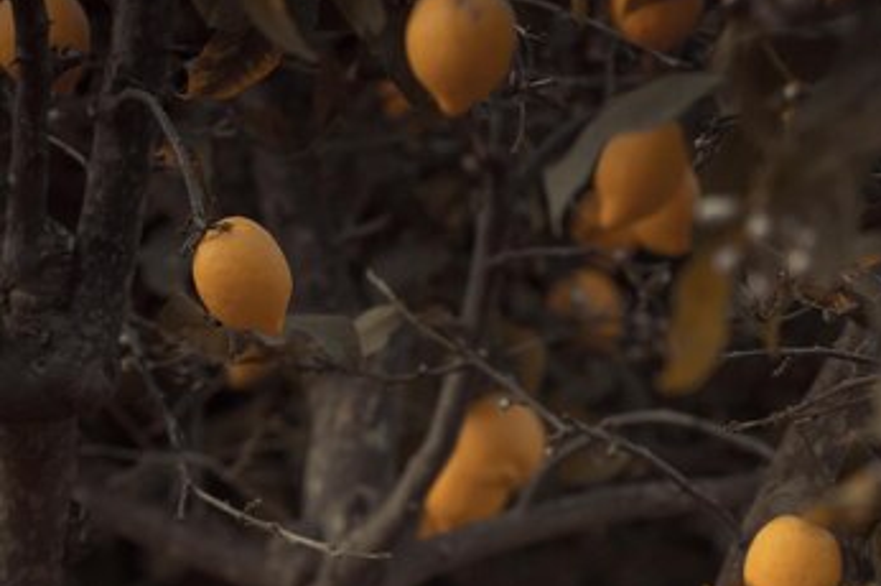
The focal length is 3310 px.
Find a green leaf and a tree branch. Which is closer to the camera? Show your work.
Green leaf: at (617, 123), depth ≈ 189.6 cm
Tree branch: at (563, 523), depth ≈ 301.6 cm
Comparison: 189.6 < 301.6
Closer to the camera: green leaf
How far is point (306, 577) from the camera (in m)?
2.935
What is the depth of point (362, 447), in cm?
300.6
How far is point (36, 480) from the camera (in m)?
2.373
